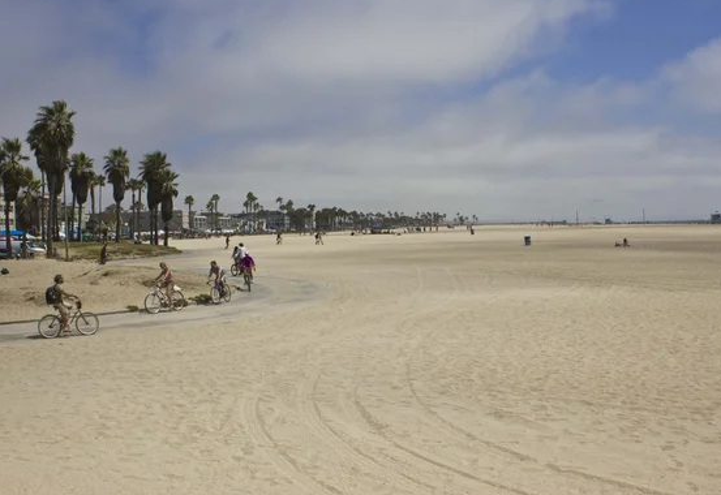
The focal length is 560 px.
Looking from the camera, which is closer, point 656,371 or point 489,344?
point 656,371

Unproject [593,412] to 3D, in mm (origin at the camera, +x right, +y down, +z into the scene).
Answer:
(3596, 2543, 8512)

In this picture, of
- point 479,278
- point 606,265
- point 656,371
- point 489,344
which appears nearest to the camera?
point 656,371

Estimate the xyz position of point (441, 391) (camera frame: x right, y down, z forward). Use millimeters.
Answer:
(1422, 2535, 9757)

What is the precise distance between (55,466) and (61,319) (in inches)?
394

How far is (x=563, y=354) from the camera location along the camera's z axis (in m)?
12.4

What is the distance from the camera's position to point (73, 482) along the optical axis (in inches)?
241

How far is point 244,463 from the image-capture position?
262 inches

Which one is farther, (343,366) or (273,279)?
(273,279)

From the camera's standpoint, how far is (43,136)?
46.8 metres

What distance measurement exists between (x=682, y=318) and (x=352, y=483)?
46.8 feet

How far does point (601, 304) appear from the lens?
19.8m

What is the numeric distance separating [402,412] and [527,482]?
9.37 ft

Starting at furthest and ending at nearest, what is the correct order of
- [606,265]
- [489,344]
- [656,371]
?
[606,265] → [489,344] → [656,371]

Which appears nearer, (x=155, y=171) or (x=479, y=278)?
(x=479, y=278)

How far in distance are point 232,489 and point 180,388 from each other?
178 inches

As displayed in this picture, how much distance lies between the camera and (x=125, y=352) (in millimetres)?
13319

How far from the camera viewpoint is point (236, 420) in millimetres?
8314

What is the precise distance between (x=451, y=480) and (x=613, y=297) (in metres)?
17.6

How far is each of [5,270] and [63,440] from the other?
91.0 feet

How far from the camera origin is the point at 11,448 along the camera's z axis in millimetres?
7175

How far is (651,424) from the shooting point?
790 centimetres

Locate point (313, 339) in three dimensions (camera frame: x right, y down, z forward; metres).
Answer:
(-1.23, 2.42, 14.64)
